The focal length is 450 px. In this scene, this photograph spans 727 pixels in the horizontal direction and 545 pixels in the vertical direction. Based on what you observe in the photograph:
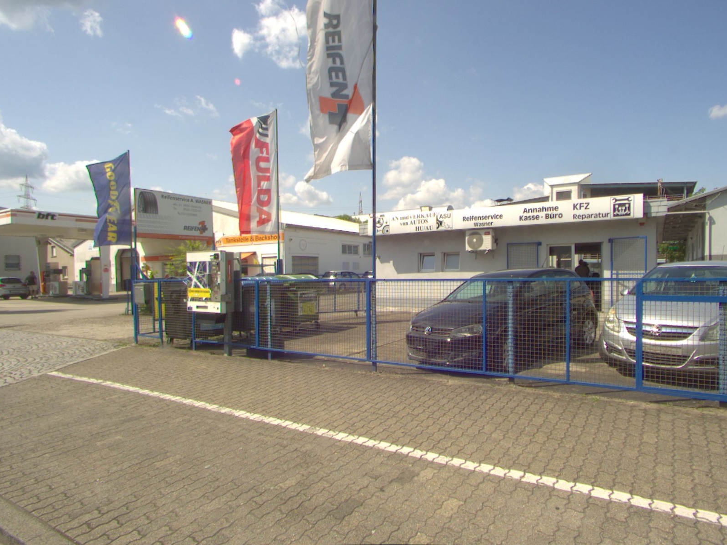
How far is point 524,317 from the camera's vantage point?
5090 millimetres

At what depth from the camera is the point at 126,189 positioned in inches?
700

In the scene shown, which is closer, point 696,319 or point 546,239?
point 696,319

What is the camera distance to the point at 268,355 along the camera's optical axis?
7.93 meters

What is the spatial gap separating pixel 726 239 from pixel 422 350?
95.4ft

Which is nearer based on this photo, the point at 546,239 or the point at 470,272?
the point at 546,239

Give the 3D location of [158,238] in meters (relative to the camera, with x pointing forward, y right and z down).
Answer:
(10.19, -4.52, -0.73)

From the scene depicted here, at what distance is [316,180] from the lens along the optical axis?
6365 mm

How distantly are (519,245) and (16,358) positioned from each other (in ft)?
42.3

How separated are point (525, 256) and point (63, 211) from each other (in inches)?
1028

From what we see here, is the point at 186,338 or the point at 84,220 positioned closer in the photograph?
the point at 186,338

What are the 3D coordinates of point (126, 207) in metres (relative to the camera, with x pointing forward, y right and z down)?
(17.81, -9.10, -2.39)

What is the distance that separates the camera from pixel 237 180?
12.6 m

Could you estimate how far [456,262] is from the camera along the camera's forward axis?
51.6ft

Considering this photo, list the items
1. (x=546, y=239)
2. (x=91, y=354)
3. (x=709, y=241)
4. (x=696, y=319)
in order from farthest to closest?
(x=709, y=241) → (x=546, y=239) → (x=91, y=354) → (x=696, y=319)

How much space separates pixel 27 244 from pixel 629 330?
62.6 m

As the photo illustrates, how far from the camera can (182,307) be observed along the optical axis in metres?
8.93

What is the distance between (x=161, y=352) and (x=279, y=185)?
6464 mm

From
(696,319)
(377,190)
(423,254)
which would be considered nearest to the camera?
(696,319)

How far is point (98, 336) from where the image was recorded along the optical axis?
1098 cm

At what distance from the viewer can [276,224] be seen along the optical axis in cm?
1330

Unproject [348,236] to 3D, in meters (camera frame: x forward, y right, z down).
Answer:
(36.25, -1.14, -2.78)

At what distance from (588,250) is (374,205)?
56.6 feet
